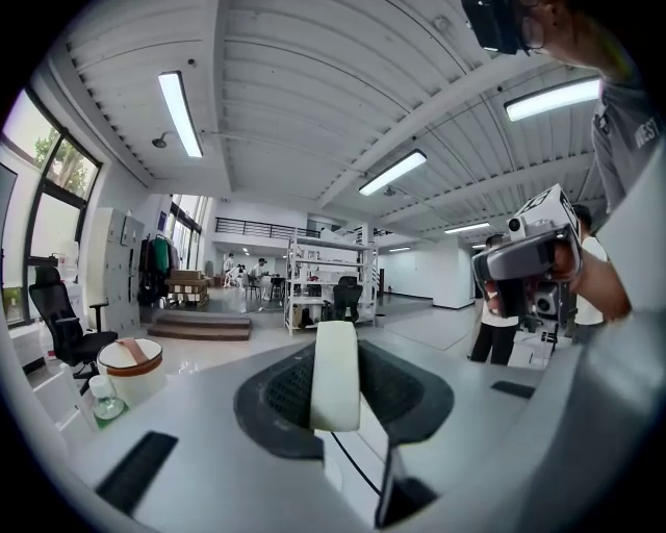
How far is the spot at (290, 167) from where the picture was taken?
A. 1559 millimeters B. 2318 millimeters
B.
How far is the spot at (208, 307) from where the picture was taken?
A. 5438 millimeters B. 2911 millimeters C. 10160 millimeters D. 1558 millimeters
B.
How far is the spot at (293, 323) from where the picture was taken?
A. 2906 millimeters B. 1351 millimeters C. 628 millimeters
A.
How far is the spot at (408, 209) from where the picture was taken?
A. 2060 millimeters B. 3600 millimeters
B.
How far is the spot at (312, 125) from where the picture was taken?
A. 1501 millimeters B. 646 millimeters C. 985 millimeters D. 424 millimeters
A.
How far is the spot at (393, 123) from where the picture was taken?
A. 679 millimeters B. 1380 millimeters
B.
